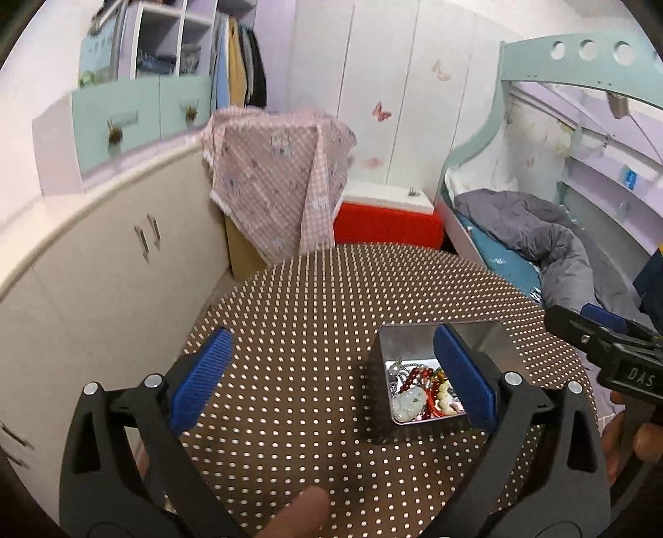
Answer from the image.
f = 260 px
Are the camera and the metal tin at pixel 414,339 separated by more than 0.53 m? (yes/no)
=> No.
